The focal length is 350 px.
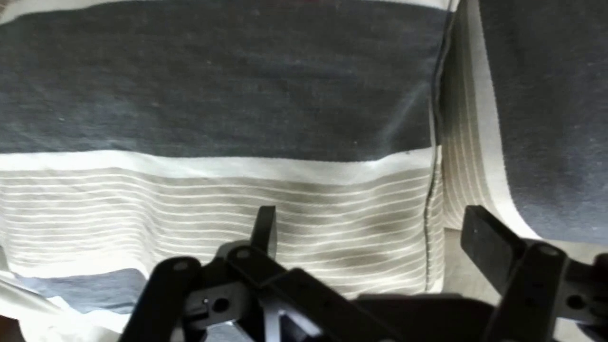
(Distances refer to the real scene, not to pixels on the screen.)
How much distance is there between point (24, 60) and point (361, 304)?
0.20 metres

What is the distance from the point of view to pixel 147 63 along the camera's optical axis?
162mm

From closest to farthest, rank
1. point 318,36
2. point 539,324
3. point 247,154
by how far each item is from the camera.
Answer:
point 539,324
point 318,36
point 247,154

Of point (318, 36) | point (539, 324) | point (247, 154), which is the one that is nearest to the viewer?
point (539, 324)

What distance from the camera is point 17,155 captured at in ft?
0.62

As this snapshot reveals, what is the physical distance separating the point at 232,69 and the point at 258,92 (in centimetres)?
1.5

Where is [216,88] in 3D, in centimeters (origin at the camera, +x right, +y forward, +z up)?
(-4.3, 16.3, 4.0)

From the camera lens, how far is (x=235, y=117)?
0.550 feet

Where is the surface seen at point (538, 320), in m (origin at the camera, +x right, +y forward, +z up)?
(0.050, 0.076, -0.032)

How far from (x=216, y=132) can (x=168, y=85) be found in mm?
31

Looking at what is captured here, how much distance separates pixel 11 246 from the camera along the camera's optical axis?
0.23m

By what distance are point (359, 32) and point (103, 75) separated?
12.1 centimetres

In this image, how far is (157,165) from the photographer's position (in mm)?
182

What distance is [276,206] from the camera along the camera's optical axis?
0.601 feet

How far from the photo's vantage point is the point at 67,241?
21.7 centimetres

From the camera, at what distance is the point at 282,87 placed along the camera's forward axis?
6.40 inches

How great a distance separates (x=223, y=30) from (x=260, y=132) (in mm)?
48

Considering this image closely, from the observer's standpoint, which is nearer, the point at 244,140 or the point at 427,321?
the point at 427,321

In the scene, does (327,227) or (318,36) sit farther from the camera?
(327,227)

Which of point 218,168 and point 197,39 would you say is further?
point 218,168

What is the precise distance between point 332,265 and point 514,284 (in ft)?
0.38

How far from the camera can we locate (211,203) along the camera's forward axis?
18.4cm

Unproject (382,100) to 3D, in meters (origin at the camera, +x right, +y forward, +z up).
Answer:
(0.036, 0.167, 0.035)
